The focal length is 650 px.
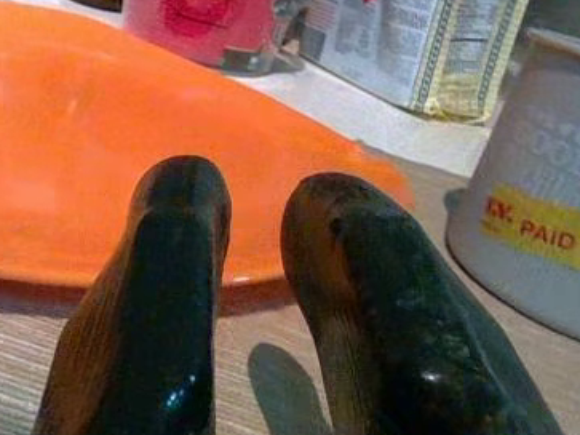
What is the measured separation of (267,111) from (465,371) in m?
0.234

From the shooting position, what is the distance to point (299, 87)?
42.6cm

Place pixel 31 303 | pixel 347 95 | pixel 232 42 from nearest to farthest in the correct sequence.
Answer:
1. pixel 31 303
2. pixel 232 42
3. pixel 347 95

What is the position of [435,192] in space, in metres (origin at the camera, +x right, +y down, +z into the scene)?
(0.063, -0.012, 0.297)

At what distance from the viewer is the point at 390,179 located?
0.788ft

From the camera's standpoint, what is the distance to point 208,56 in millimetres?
385

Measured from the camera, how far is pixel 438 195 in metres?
0.296

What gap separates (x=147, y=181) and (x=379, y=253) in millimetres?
37

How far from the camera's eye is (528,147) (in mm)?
207

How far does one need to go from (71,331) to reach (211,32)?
0.332m

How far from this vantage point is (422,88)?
1.416 feet

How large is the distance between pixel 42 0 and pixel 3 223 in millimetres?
342

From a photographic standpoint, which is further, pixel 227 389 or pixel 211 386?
pixel 227 389

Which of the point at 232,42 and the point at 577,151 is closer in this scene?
the point at 577,151

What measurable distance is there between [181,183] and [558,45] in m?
0.149

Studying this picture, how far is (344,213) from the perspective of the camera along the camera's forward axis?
0.285ft

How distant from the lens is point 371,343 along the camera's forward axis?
0.228ft

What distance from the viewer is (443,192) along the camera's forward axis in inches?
11.83

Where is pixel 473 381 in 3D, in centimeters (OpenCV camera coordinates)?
(1.7, 1.5, 6.5)

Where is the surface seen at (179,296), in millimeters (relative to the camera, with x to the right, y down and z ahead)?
(-11, 8, 67)

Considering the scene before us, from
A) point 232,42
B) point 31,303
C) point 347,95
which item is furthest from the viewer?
point 347,95

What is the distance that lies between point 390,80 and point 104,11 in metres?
0.217

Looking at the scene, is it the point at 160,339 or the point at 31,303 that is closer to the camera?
the point at 160,339
